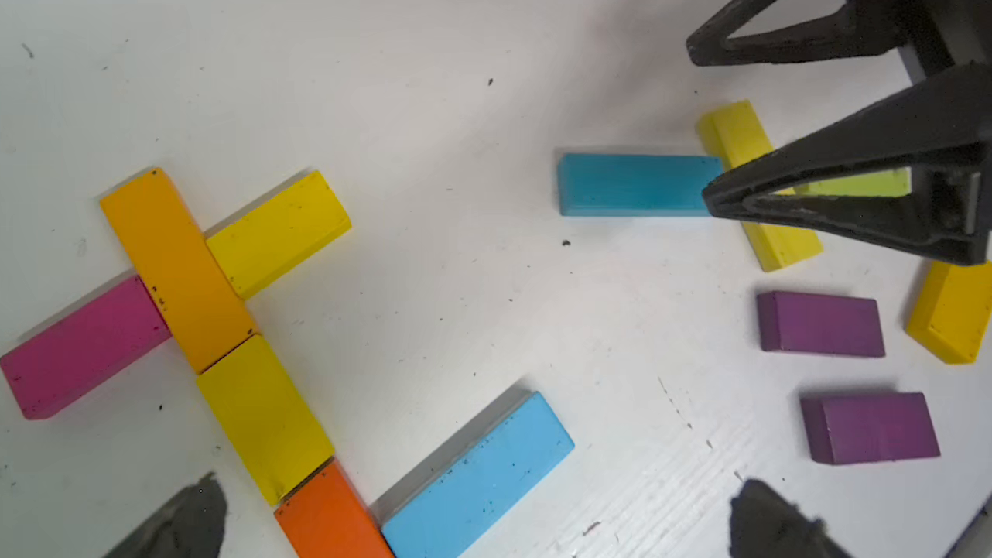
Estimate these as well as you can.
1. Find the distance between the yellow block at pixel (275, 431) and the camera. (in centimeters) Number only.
22.3
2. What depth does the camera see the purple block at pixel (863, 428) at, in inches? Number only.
10.0
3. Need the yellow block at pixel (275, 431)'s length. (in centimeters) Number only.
6.0
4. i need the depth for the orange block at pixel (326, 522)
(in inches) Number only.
8.5
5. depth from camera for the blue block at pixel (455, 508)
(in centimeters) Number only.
22.3
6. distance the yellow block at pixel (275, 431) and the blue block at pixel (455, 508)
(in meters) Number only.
0.083
